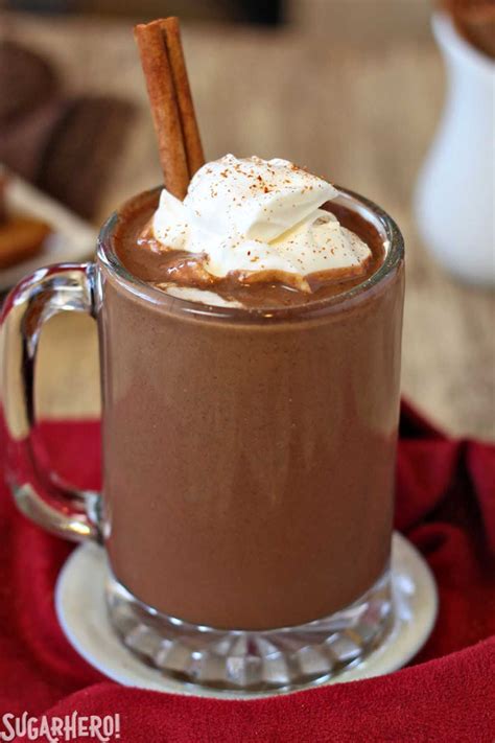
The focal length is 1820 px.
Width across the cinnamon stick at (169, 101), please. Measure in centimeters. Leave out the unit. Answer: 1.1
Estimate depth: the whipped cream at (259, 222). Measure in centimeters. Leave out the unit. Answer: 48.0
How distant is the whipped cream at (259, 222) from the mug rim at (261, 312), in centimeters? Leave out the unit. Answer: 2.9
